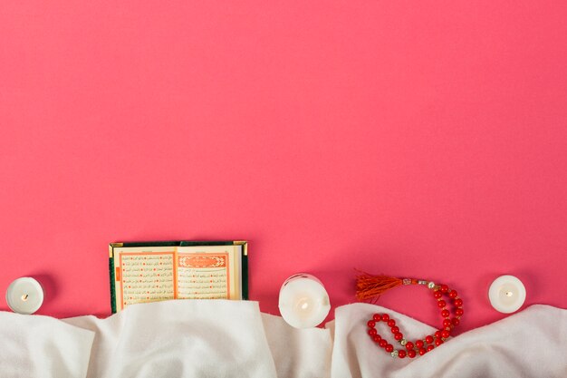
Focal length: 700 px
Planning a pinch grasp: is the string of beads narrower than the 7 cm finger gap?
Nope.
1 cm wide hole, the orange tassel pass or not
Nope.
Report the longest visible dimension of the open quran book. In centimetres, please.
13.9 cm.
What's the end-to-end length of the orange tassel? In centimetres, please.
4.8 cm.
